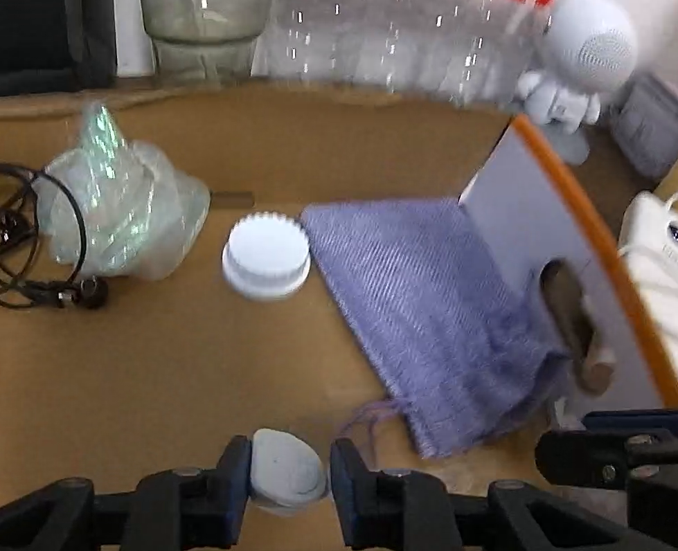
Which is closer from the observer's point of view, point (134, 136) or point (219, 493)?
point (219, 493)

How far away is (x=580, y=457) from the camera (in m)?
0.150

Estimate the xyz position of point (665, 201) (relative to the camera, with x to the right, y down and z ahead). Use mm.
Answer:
(257, -63, 346)

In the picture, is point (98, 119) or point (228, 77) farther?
point (228, 77)

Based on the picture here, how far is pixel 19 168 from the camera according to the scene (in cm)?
20.7

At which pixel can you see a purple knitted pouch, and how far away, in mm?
(429, 316), 225 mm

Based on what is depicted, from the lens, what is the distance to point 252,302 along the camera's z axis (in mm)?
227

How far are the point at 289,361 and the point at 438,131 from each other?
0.464 feet

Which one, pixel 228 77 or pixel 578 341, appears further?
pixel 228 77

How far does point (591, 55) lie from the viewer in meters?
0.315

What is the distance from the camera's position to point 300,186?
0.872ft

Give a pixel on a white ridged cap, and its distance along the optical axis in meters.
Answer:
(267, 257), 0.229 meters

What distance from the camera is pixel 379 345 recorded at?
217mm

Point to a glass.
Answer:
(200, 8)

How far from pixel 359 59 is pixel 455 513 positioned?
1.036ft

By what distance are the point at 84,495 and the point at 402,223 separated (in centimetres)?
21.6

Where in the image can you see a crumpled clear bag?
(120, 219)

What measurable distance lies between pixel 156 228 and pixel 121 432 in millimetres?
83

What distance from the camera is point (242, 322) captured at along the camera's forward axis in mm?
221

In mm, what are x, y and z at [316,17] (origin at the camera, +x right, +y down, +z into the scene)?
(-11, -164, 300)

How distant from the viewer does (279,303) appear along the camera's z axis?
23.0 centimetres
